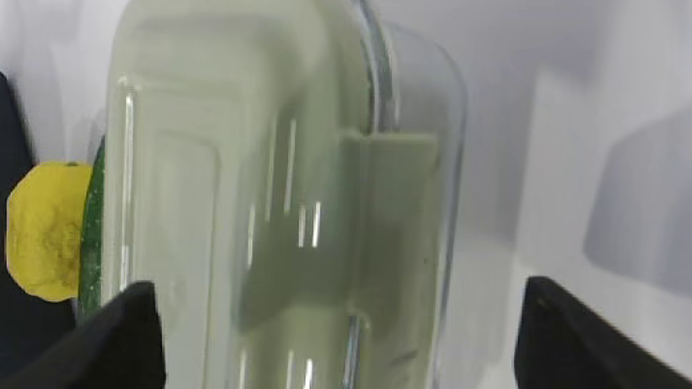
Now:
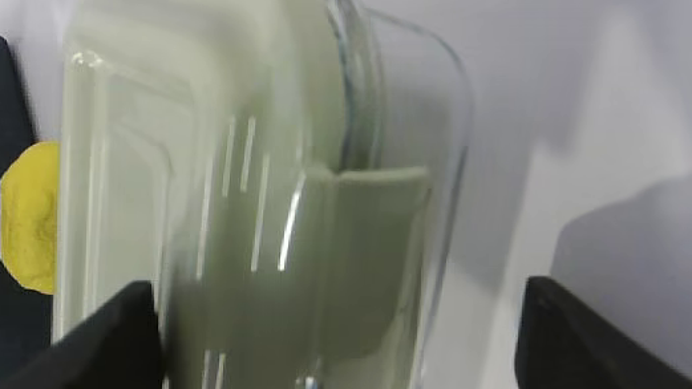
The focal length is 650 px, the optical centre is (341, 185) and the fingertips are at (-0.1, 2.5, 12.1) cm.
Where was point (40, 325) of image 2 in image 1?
[54, 327]
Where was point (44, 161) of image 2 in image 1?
[51, 178]
